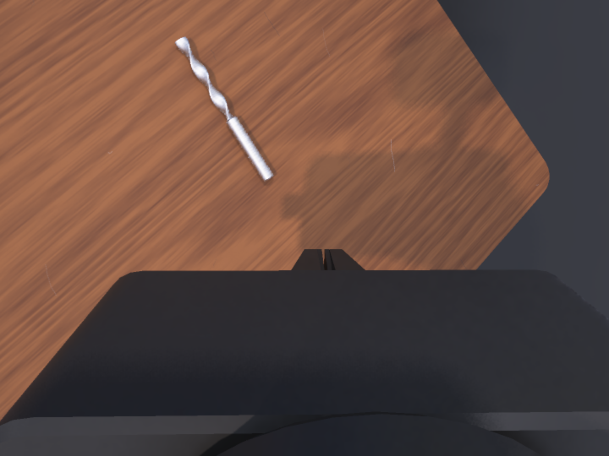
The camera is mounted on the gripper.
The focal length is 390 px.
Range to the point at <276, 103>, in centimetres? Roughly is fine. 24cm
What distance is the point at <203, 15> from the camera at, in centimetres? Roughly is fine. 23cm
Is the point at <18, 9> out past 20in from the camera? no
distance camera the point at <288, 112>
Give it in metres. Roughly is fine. 0.25m
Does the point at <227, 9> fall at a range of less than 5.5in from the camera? no
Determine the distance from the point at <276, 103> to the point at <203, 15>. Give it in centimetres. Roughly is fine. 7cm
